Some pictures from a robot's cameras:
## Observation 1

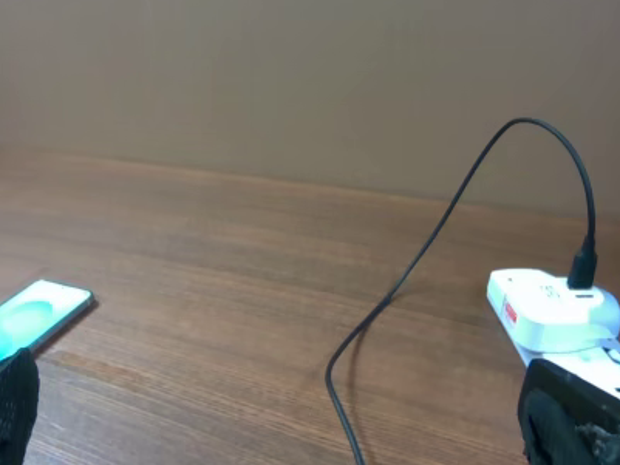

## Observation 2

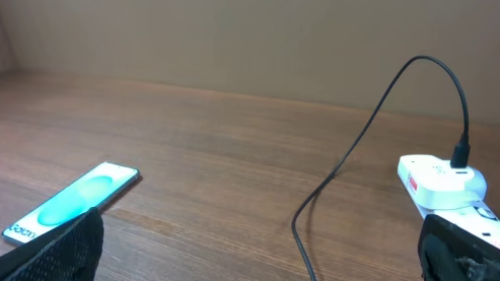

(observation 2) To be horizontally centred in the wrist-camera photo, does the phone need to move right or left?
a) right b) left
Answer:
a
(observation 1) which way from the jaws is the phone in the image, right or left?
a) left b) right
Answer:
a
